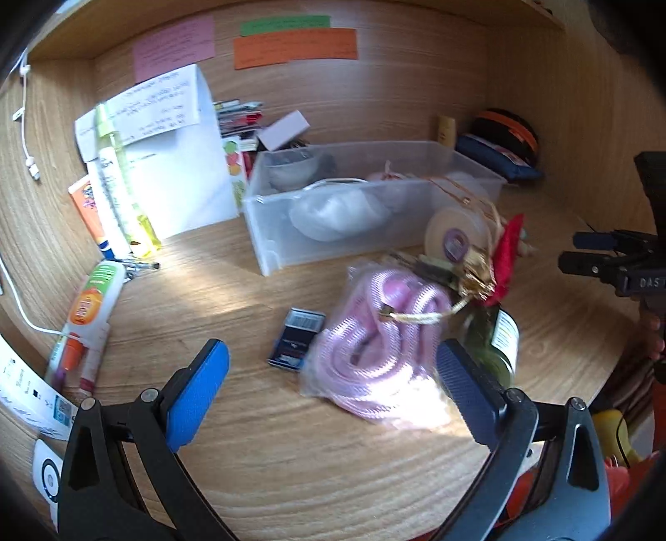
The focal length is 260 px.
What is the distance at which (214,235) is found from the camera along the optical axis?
0.30m

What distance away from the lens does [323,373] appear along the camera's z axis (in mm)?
130

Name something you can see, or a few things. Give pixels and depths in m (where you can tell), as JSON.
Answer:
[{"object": "yellow-green bottle", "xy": [125, 183], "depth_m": 0.239}, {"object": "clear plastic bin", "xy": [283, 239]}, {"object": "small dark blue card box", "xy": [298, 337], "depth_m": 0.171}, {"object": "bagged pink coiled cable", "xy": [387, 354]}, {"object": "white pouch", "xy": [333, 212], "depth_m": 0.211}, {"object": "white box", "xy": [283, 129], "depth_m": 0.328}]

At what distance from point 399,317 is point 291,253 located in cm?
12.1

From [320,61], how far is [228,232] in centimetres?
32.4

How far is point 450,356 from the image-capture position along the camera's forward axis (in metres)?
0.09

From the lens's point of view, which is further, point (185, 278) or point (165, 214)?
point (165, 214)

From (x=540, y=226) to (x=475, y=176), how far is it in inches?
5.45

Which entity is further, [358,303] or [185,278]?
[185,278]

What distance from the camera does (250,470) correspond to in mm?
105

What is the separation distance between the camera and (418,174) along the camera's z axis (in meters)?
0.36

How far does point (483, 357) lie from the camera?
101 millimetres

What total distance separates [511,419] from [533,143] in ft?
1.65

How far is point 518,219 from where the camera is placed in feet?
0.48

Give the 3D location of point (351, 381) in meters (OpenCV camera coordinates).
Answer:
(0.009, 0.059, 0.126)

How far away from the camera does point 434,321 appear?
0.497 ft

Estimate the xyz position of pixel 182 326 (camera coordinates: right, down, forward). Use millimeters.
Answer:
(-131, 50, 190)
